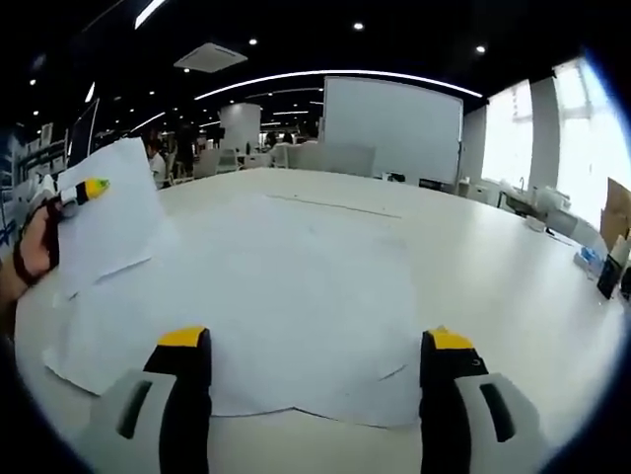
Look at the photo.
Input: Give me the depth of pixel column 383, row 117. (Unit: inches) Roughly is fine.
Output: 42in
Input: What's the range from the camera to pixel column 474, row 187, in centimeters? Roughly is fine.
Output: 234cm
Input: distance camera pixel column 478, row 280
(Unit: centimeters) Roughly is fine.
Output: 19cm
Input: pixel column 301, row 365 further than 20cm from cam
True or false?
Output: false
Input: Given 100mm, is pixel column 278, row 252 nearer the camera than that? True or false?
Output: false
